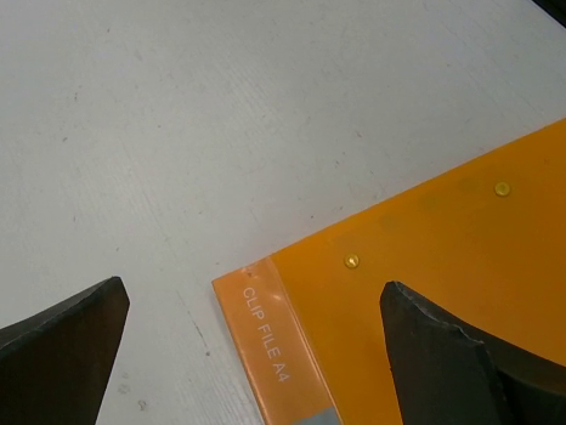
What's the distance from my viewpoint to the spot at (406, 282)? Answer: 24.5 cm
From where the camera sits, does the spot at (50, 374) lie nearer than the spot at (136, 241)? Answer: yep
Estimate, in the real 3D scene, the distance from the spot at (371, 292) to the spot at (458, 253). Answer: 4.9 cm
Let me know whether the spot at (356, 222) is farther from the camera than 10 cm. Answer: yep
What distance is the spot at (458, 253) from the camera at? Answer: 24.5 cm
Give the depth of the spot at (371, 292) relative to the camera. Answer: 24.6 cm
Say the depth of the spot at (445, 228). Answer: 25.0 cm
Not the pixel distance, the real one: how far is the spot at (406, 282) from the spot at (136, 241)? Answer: 16.5 cm
